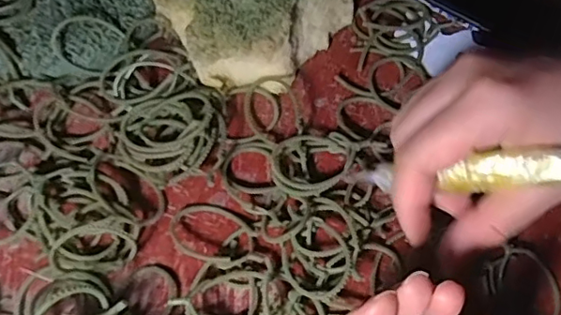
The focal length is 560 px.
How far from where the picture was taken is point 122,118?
1.078 ft

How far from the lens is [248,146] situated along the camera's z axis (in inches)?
12.59

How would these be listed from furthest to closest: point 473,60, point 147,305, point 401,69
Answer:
point 401,69
point 147,305
point 473,60

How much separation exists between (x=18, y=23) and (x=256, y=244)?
185mm

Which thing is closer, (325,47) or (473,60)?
(473,60)

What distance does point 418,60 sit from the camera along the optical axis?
32.9cm

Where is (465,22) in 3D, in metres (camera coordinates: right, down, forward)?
(0.114, -0.083, 0.332)

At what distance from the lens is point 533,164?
8.82 inches

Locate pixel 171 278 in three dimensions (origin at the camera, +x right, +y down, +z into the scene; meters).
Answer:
(-0.053, 0.060, 0.297)

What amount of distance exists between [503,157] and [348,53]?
13.5cm

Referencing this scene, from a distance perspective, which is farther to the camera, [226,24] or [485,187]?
[226,24]

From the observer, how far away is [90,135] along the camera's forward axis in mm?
336

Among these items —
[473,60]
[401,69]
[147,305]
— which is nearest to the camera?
[473,60]

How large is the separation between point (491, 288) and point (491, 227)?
51 millimetres

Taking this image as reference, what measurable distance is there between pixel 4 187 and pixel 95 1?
0.376 ft

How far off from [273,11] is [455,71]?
0.11 m

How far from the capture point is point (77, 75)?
0.34 meters

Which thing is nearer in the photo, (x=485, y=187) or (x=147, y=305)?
(x=485, y=187)

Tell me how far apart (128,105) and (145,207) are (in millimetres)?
58

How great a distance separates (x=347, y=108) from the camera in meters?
0.32

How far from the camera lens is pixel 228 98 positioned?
331 millimetres

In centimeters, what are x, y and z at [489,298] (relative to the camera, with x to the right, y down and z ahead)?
(10.4, 7.0, 27.1)

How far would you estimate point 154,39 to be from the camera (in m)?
0.35
